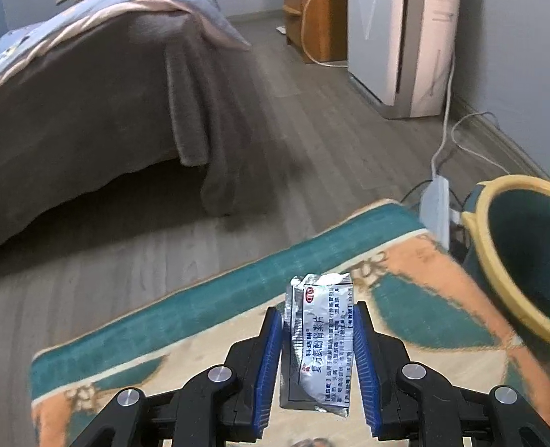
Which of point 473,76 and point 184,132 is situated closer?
point 184,132

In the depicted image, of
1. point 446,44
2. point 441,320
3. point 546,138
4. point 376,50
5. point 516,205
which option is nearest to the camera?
point 441,320

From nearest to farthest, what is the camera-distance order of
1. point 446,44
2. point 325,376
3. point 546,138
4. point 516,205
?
point 325,376
point 516,205
point 546,138
point 446,44

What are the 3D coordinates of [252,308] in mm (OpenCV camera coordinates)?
(-23, 81, 287)

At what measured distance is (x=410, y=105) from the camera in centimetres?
91.6

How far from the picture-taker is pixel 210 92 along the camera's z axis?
575 mm

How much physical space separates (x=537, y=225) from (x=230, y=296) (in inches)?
17.91

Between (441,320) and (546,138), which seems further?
(546,138)

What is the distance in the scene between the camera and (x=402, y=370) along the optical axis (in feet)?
0.23

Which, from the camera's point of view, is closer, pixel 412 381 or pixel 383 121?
pixel 412 381

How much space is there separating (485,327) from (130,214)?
819 millimetres

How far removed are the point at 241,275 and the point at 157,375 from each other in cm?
13.3

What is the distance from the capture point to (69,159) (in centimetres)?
59.2

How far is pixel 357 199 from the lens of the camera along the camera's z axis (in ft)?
2.33

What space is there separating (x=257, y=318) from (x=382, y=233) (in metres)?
0.16

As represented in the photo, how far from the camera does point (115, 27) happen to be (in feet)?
1.50

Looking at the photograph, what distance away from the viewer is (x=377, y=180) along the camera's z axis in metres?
0.75

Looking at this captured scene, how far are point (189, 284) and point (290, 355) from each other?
52.5 centimetres

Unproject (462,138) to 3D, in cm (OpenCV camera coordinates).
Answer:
(60.3, -29.1, 84.8)

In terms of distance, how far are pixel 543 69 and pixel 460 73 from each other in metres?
0.37

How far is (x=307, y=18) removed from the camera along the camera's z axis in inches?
48.46

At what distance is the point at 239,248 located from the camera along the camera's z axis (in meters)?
0.66

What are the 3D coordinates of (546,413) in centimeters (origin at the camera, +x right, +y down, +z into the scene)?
(23.9, 17.3, 15.5)
